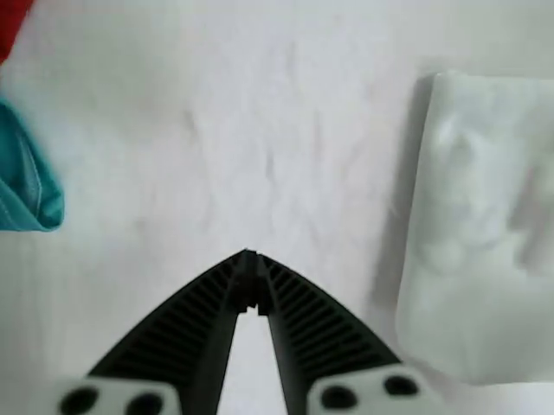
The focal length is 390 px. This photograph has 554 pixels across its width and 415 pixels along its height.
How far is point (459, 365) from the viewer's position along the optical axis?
0.719 ft

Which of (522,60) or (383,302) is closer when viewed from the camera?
(522,60)

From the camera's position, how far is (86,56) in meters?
0.156

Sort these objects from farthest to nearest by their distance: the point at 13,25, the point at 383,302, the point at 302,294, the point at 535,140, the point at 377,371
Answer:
the point at 383,302, the point at 535,140, the point at 13,25, the point at 302,294, the point at 377,371

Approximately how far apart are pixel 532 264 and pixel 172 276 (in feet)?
0.595

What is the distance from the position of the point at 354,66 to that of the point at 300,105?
1.04 inches

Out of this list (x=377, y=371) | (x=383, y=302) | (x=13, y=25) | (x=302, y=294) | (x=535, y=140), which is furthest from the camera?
(x=383, y=302)

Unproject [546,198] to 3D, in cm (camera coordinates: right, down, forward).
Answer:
(12.6, -0.4, 18.3)

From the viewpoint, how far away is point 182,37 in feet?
0.503

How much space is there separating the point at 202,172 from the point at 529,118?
0.144 metres

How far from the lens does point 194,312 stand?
0.101 meters

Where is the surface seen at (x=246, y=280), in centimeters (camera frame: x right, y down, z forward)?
(-0.9, 2.2, 11.9)

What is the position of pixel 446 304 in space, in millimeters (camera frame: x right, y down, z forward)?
(89, 52, 207)

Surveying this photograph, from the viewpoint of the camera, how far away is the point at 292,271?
0.392 ft

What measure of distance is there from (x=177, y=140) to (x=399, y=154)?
0.320 ft

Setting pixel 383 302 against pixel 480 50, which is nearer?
pixel 480 50

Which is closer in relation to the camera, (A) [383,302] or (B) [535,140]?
(B) [535,140]

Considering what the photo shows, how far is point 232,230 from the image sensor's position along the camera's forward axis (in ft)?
0.615

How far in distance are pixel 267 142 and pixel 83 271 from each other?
0.370 feet

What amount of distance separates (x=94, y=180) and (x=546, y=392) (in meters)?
0.279

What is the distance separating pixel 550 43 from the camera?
157mm

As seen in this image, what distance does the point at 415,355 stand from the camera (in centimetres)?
21.9

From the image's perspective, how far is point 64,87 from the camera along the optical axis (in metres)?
0.160
